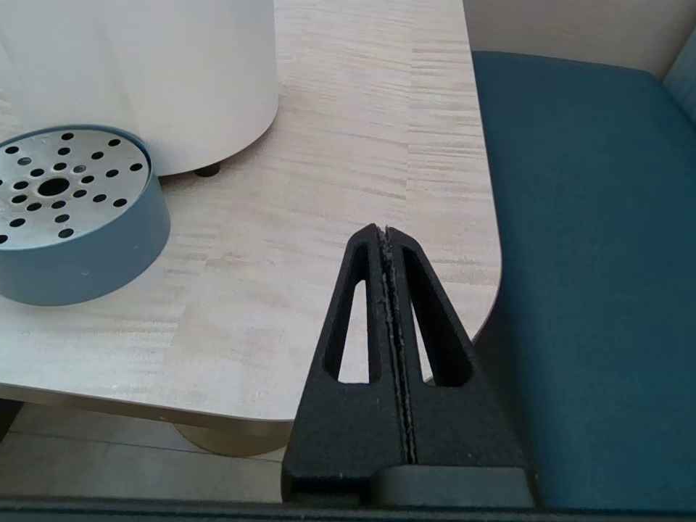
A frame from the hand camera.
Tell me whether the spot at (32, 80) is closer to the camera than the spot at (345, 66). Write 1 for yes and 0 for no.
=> 1
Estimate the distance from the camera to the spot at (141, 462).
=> 39.8 inches
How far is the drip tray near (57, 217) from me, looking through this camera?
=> 10.2 inches
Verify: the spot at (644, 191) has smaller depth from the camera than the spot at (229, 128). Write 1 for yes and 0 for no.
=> 0
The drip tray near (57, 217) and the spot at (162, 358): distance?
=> 4.0 inches
